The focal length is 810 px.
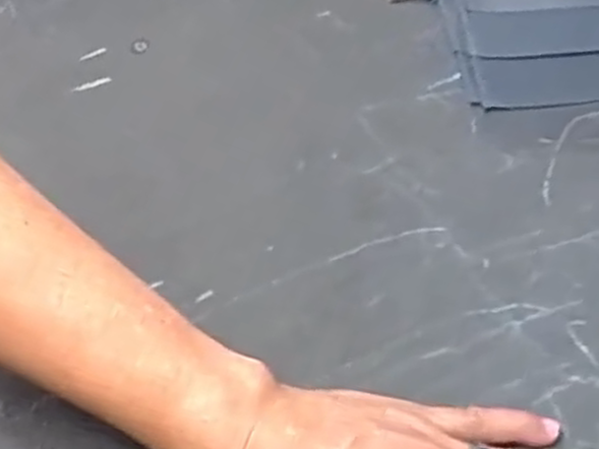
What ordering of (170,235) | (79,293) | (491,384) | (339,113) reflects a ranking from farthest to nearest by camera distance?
(339,113)
(170,235)
(491,384)
(79,293)

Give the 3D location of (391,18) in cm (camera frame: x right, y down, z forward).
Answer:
(6.8, -15.5, 59.5)

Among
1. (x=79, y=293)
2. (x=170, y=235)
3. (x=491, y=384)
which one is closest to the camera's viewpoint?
(x=79, y=293)

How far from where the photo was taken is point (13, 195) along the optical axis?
0.324 metres

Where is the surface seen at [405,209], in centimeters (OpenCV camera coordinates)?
(6.3, -0.9, 47.8)

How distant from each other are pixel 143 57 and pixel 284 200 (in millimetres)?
163

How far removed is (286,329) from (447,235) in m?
0.110

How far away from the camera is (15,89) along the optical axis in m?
0.560

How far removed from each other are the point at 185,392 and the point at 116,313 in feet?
0.139

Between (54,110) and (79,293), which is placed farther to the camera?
(54,110)

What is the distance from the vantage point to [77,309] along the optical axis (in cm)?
32.6

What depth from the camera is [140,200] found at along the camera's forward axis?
497 mm

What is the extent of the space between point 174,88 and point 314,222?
153 millimetres

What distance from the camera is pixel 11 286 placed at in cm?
31.5

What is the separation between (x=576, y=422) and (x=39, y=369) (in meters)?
0.251

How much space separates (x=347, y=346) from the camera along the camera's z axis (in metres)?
0.427

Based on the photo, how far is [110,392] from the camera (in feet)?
1.092

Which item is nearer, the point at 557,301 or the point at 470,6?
the point at 557,301

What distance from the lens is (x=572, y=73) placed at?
0.542 m

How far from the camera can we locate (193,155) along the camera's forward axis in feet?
1.704

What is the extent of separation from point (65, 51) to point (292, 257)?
0.792 ft

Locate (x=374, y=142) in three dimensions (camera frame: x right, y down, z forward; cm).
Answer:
(4.9, -5.3, 51.6)

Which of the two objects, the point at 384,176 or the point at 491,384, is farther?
the point at 384,176
